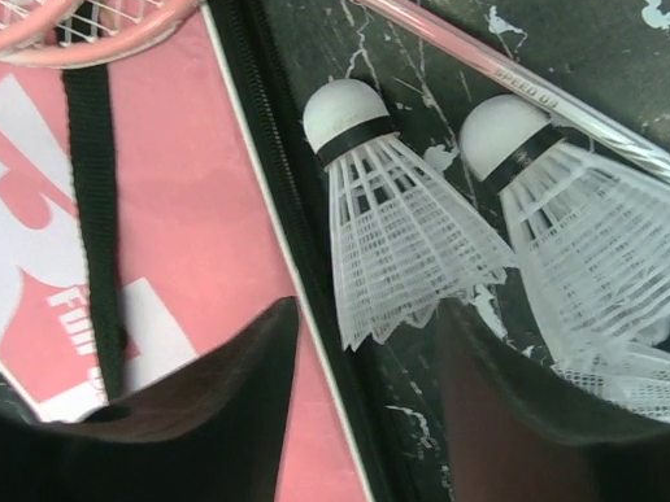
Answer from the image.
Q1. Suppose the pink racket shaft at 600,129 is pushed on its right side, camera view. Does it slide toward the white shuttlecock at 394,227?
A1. Yes.

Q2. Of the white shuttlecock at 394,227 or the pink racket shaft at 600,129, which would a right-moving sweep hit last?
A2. The pink racket shaft.

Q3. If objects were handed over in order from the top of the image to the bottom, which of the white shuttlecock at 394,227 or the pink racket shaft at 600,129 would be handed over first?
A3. The pink racket shaft.

